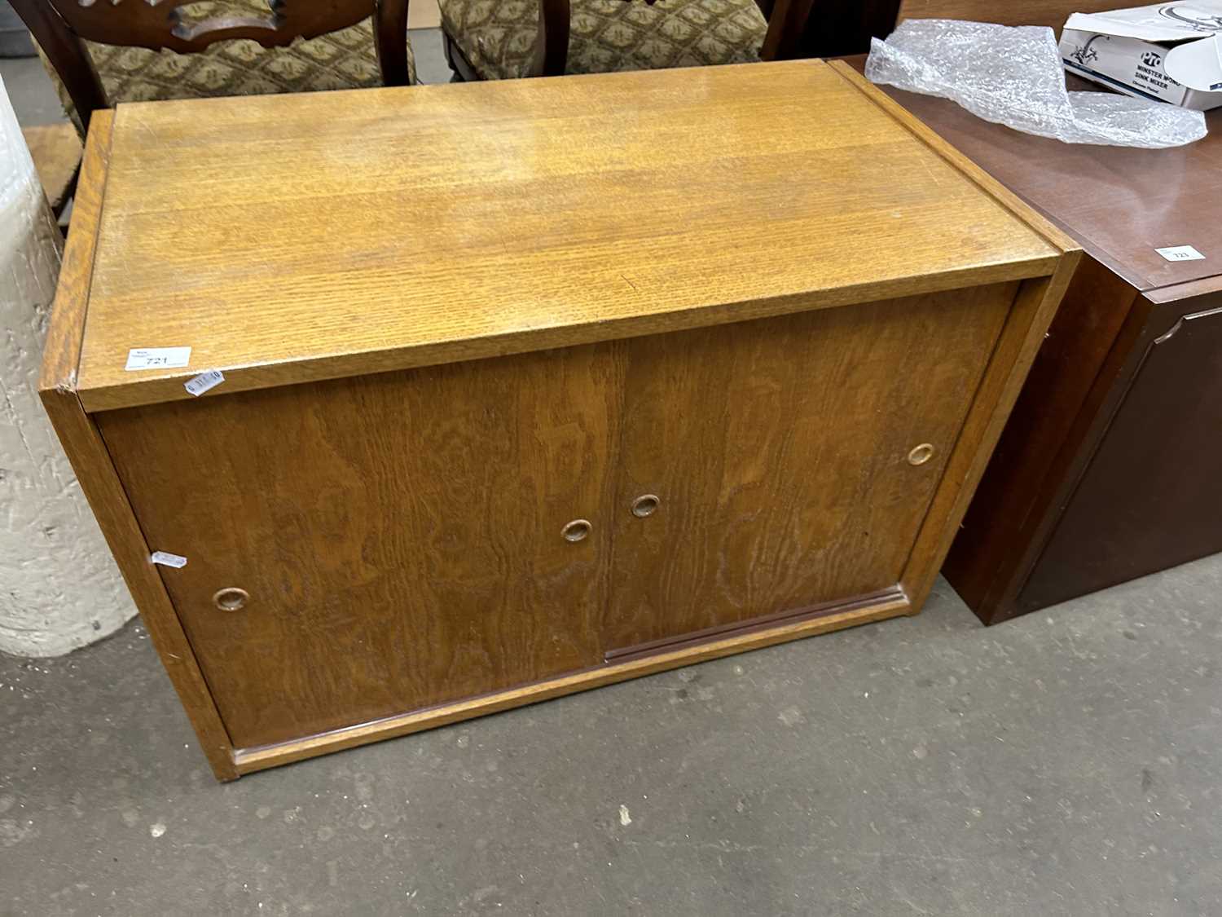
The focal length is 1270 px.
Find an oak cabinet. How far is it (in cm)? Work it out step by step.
Location: (527, 384)
Endpoints: (65, 443), (1055, 303)
Size in pixels = sqrt((1055 - 65)**2 + (443 - 303)**2) = 1000 px
Physical size ~ 91.6 cm
Distance from the camera = focal length * physical size / size in pixels = 1270 * 91.6 / 1000 = 116.3 cm
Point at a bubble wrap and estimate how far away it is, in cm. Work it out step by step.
Location: (1019, 83)
Endpoints: (875, 39), (1197, 139)
Size in pixels = sqrt((1197 - 875)**2 + (139 - 39)**2) = 337 px
Physical size ~ 39.6 cm
Distance from the camera = focal length * physical size / size in pixels = 1270 * 39.6 / 337 = 149.2 cm
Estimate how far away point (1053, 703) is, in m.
1.435
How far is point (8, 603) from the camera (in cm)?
134.8
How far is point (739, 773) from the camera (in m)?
1.353
